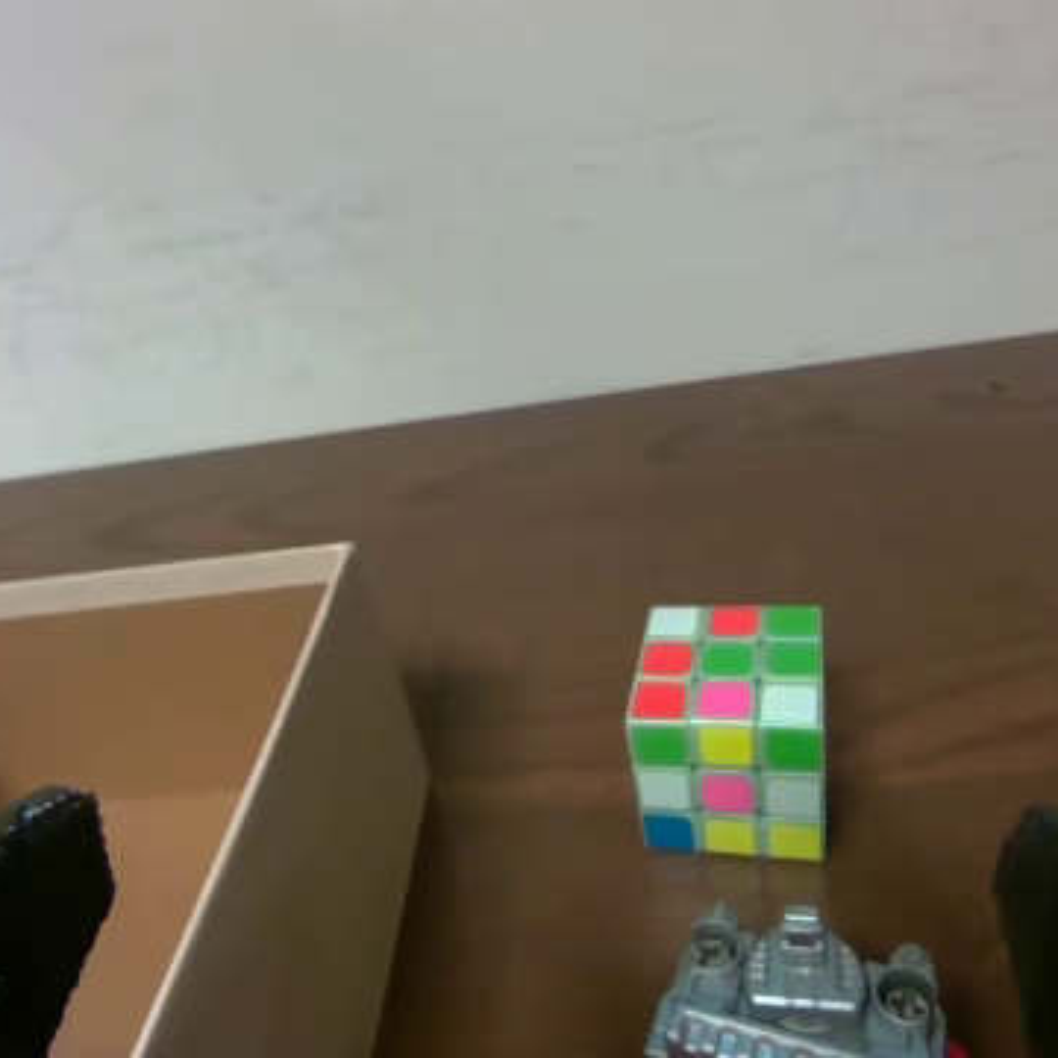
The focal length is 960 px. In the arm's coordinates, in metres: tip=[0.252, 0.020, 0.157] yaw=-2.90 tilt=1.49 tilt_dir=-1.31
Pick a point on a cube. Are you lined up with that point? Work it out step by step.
Cube: at (730, 730)
Going straight down, the gripper lands: below the picture
Offset right in the picture: about 0.028 m
Offset up in the picture: about 0.138 m
Picture right, in the arm's axes = (cos(yaw), sin(yaw)) = (cos(-2.90), sin(-2.90)) = (-0.971, -0.239)
Picture up, in the arm's axes = (-sin(yaw), cos(yaw)) = (0.239, -0.971)
Move = offset right * picture right + offset up * picture up = 0.028 * (-0.971, -0.239) + 0.138 * (0.239, -0.971) = (0.006, -0.141) m
New position = tip + move = (0.252, 0.020) + (0.006, -0.141) = (0.258, -0.121) m
Distance to move = sqrt(0.006^2 + (-0.141)^2) = 0.141 m
Lined up (within 0.02 m)? 0.141 >= 0.02, so no
